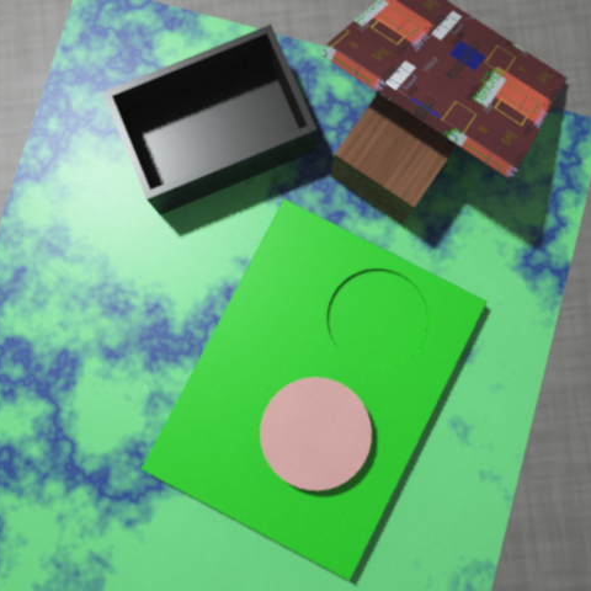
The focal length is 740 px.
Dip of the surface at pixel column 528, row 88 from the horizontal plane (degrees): 37
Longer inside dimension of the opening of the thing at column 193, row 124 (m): 0.08
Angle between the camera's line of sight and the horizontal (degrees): 84
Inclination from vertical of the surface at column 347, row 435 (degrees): 90
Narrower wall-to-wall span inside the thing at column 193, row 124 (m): 0.05
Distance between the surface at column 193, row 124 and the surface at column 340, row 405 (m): 0.17
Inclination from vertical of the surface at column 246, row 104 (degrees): 90
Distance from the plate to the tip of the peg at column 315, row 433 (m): 0.01
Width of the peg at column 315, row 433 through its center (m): 0.05
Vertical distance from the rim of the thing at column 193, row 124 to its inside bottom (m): 0.03
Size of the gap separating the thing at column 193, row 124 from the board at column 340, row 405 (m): 0.02
